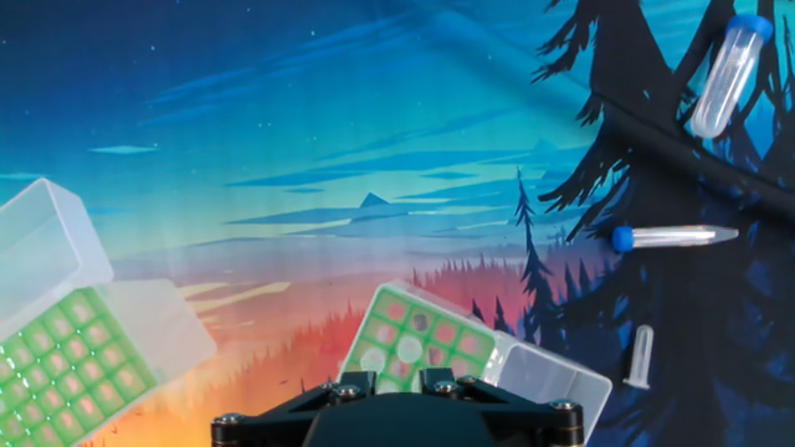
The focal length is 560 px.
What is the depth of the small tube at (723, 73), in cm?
45.4
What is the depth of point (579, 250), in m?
0.499
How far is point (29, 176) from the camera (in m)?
0.517
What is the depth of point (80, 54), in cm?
51.7
